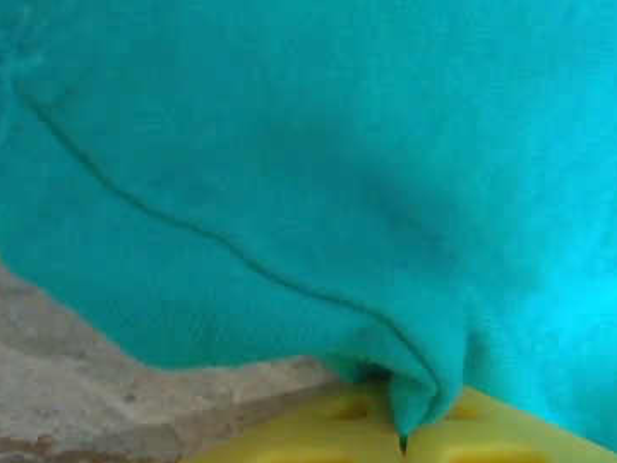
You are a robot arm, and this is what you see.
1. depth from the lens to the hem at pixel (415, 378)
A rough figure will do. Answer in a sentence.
The photo places the hem at pixel (415, 378) at a depth of 80 mm.
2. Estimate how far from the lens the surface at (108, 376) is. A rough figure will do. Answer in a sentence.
The surface at (108, 376) appears at a camera distance of 80 mm.
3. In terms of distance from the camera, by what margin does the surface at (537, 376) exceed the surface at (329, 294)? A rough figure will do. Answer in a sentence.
Relative to the surface at (329, 294), the surface at (537, 376) is further back by 21 mm.
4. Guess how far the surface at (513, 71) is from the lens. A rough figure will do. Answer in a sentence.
The camera depth at the surface at (513, 71) is 74 mm.
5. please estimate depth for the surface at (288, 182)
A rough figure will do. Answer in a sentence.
The surface at (288, 182) has a depth from the camera of 73 mm.
